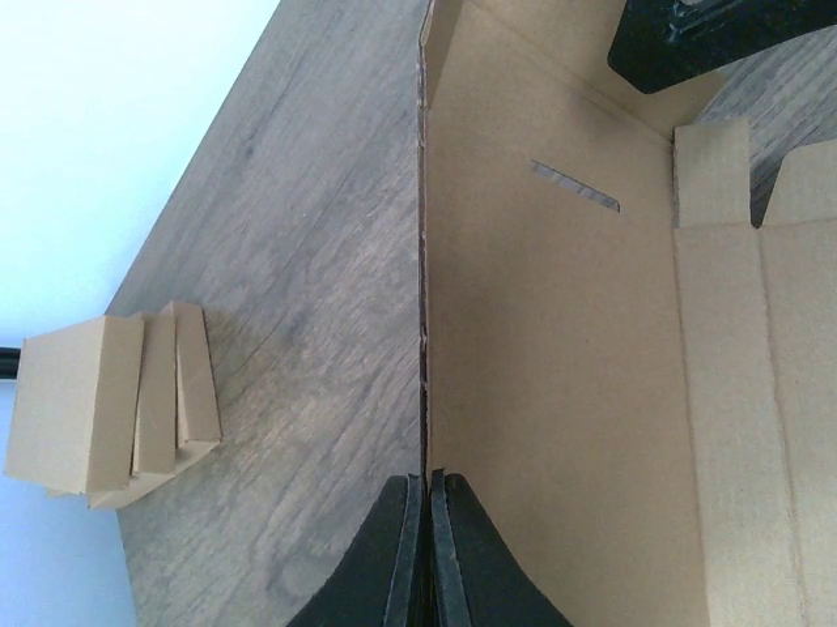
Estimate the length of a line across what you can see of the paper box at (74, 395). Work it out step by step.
Actual span ≈ 12.9 cm
Edge pixels: (65, 491), (81, 324)
Apparent span = sqrt((81 - 65)^2 + (491 - 324)^2) = 168 px
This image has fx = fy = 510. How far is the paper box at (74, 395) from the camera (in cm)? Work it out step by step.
Depth = focal length * actual span / apparent span = 510 * 12.9 / 168 = 39.2 cm
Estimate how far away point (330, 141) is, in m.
0.399
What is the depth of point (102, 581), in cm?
54.4
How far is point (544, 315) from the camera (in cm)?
14.7
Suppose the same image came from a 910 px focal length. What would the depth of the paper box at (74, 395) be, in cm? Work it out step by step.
Depth = focal length * actual span / apparent span = 910 * 12.9 / 168 = 69.9 cm
